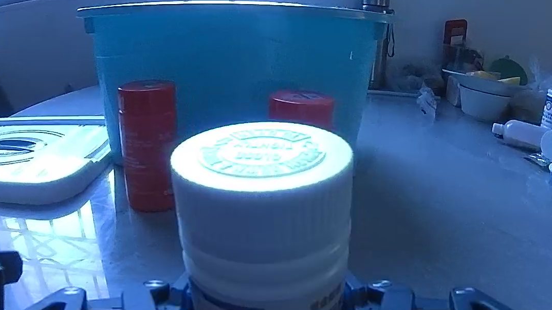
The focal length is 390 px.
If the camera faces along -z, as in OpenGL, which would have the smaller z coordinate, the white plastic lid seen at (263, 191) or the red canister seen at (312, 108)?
the red canister
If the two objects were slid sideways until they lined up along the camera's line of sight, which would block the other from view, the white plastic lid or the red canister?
the white plastic lid
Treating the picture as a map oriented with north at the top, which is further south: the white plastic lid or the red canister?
the white plastic lid
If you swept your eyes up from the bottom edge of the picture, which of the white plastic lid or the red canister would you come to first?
the white plastic lid
